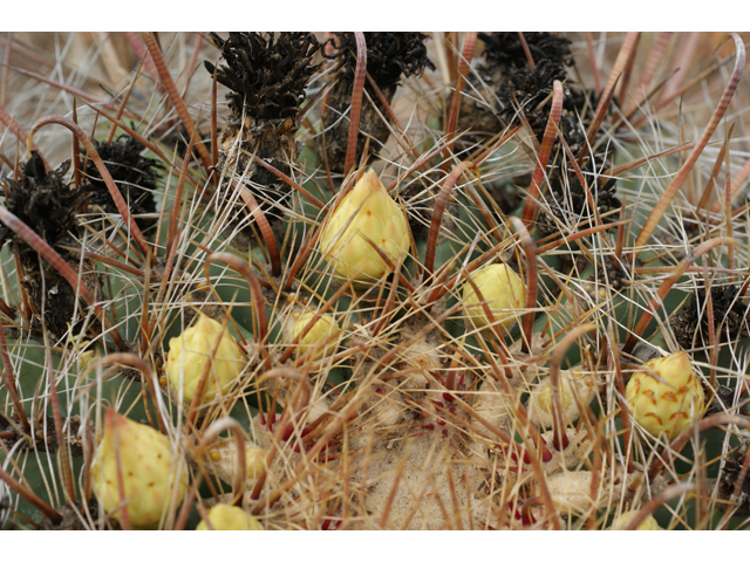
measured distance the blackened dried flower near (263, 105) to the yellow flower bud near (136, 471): 3.9 inches
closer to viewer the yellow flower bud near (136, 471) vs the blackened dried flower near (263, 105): the yellow flower bud
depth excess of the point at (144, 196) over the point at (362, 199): 1.4 inches
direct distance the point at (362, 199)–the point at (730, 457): 4.3 inches
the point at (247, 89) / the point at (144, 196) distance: 1.9 inches
